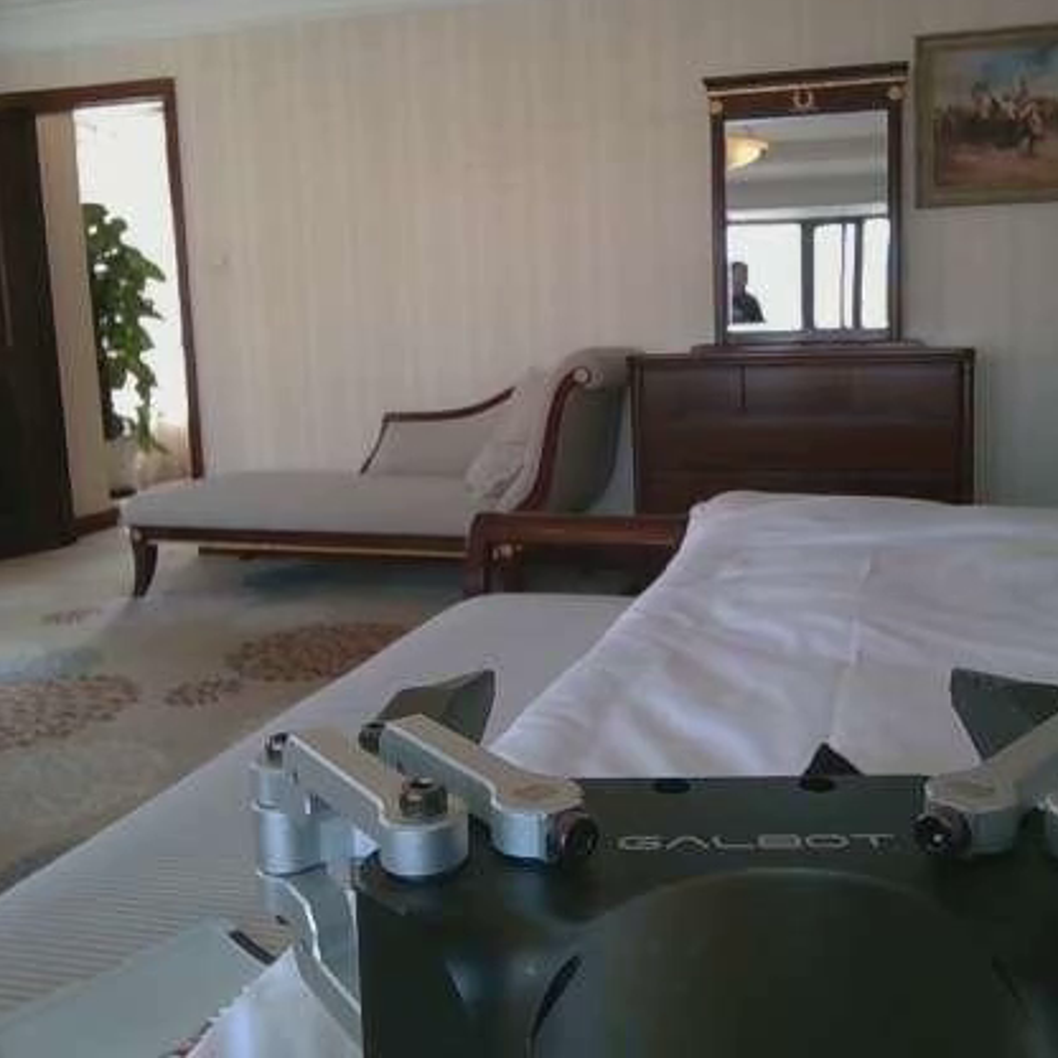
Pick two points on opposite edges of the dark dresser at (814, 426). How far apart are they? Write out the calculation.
Actual size: about 112.6 cm
Edge pixels: (635, 433), (973, 421)
Size in the image = sqrt((973 - 635)^2 + (433 - 421)^2) = 338 px
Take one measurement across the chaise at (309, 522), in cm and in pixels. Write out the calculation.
Actual size: about 190.6 cm
Edge pixels: (134, 579), (615, 424)
Size in the image = sqrt((615 - 134)^2 + (579 - 424)^2) = 505 px
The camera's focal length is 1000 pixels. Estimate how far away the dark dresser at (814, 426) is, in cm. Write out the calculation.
Depth = focal length * actual size / size in the image = 1000 * 112.6 / 338 = 333.1 cm
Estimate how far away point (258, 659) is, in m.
2.971
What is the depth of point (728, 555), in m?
1.482
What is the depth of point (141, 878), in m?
0.947
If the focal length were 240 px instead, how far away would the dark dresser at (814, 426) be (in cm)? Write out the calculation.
Depth = focal length * actual size / size in the image = 240 * 112.6 / 338 = 80.0 cm
